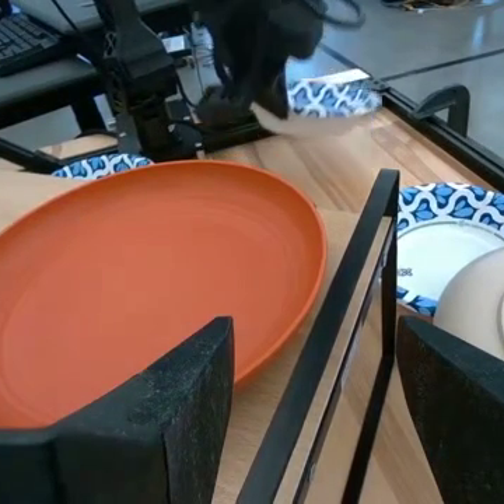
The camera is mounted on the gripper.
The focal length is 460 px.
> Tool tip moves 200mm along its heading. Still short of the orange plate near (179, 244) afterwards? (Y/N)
N
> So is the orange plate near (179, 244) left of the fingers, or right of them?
left
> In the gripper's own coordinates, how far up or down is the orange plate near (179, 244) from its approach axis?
34mm down
